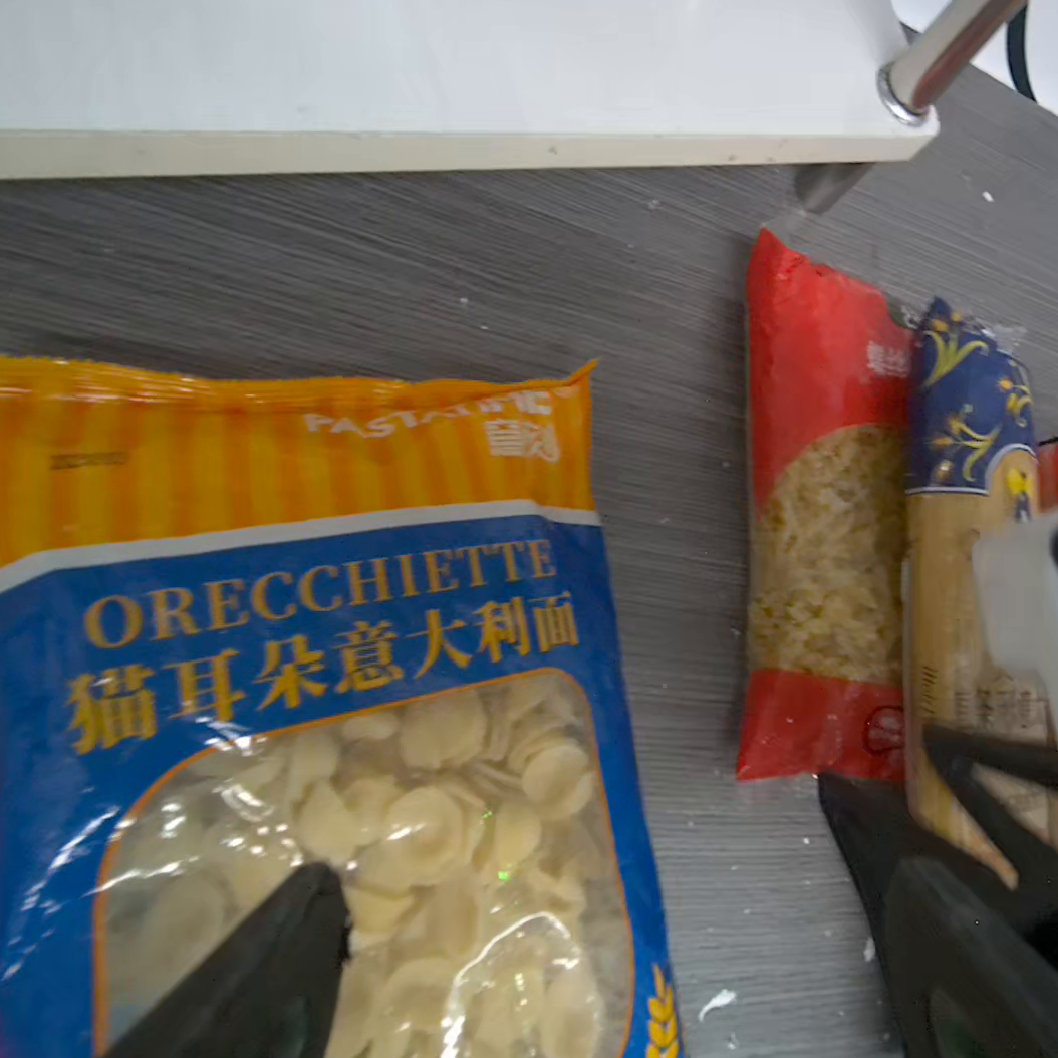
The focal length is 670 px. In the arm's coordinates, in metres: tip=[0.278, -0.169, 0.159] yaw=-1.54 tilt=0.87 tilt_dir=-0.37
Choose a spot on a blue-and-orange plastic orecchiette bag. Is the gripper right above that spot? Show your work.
Blue-and-orange plastic orecchiette bag: pixel (300, 590)
Going straight down, the gripper lands at: (457, 840)
Error right in the picture ≈ -0.044 m
Error up in the picture ≈ 0.057 m
Picture right, in the arm's axes = (cos(yaw), sin(yaw)) = (cos(-1.54), sin(-1.54)) = (0.031, -1.000)
Picture up, in the arm's axes = (-sin(yaw), cos(yaw)) = (1.000, 0.031)
Move = error right × picture right + error up × picture up = -0.044 × (0.031, -1.000) + 0.057 × (1.000, 0.031) = (0.056, 0.046) m
Goal = tip + move = (0.278, -0.169) + (0.056, 0.046) = (0.334, -0.123) m
Distance to move = √(0.056² + 0.046²) = 0.072 m
Lined up (within 0.02 m)? 0.072 ≥ 0.02, so no
